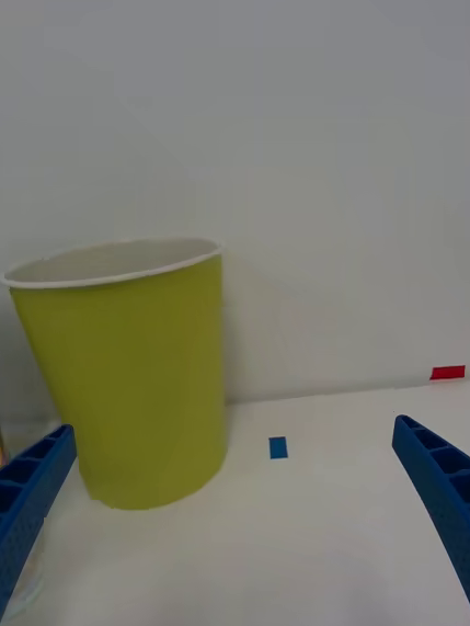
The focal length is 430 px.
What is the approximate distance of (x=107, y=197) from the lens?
48.5 cm

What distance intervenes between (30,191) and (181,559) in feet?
1.340

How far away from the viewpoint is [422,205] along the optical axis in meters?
0.498

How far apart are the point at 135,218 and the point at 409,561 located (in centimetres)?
42.3

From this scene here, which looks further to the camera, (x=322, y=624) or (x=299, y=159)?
(x=299, y=159)

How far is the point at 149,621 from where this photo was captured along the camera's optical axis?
0.304 metres

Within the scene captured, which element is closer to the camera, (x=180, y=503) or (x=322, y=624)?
(x=322, y=624)

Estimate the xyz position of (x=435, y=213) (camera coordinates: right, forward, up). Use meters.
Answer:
(0.236, 0.502, 0.118)

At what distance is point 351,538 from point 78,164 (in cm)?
45.7

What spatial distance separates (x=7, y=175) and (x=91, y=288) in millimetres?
259

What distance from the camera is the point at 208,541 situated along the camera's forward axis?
0.366 meters

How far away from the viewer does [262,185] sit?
0.485 metres

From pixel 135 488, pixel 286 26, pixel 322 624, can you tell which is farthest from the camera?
pixel 286 26

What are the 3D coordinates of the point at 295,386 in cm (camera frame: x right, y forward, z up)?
(8.1, 57.9, -9.8)

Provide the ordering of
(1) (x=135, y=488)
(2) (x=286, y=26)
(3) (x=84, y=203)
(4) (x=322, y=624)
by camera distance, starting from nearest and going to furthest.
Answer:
(4) (x=322, y=624)
(1) (x=135, y=488)
(2) (x=286, y=26)
(3) (x=84, y=203)

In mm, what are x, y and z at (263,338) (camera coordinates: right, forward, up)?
(36, 553, -32)

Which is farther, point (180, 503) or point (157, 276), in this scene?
point (180, 503)

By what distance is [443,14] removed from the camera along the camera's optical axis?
430mm

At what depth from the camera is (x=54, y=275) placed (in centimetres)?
45.9

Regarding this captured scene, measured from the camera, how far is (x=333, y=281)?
0.528 m

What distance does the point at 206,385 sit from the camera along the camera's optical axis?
0.402m

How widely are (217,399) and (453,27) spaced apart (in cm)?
45.0

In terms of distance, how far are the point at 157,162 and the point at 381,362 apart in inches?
14.83
